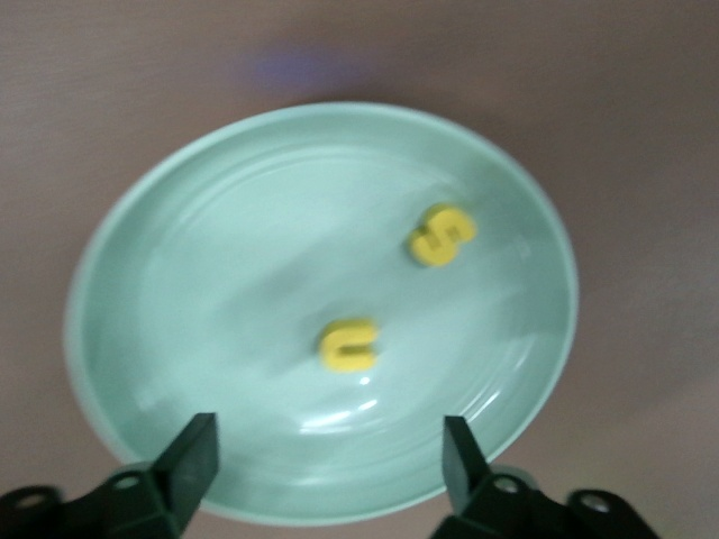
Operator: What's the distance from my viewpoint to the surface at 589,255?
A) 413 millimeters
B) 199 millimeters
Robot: B
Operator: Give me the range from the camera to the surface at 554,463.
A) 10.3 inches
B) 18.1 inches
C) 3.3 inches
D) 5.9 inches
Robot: A
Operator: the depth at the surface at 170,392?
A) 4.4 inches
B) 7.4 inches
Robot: B
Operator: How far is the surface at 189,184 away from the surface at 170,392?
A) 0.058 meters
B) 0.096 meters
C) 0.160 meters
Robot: B
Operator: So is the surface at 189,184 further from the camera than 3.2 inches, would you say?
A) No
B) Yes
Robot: B
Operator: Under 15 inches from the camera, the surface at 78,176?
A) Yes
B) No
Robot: A
